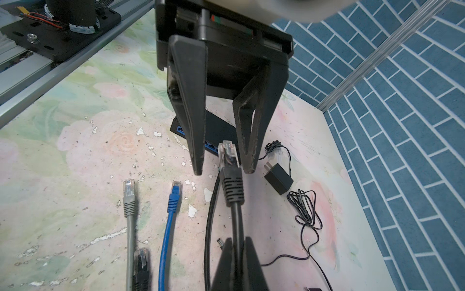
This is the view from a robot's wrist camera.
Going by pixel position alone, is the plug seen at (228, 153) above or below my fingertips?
In the image, the plug seen at (228, 153) is above the fingertips.

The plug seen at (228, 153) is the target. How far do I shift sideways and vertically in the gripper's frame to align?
It's 0.4cm to the left and 3.7cm up in the gripper's frame.

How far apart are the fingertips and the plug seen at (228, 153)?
Estimated at 5.3cm.

